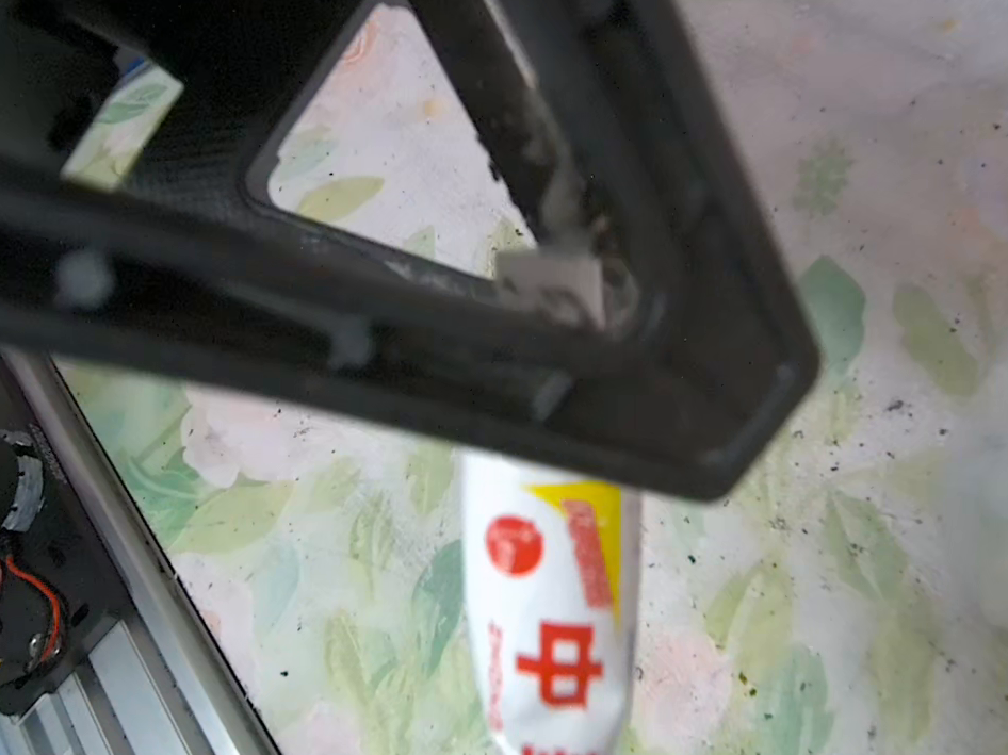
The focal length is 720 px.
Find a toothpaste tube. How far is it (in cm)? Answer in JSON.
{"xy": [552, 527], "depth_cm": 7.1}
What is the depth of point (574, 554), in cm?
7.1
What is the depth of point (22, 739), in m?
0.314
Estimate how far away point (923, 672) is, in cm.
22.8
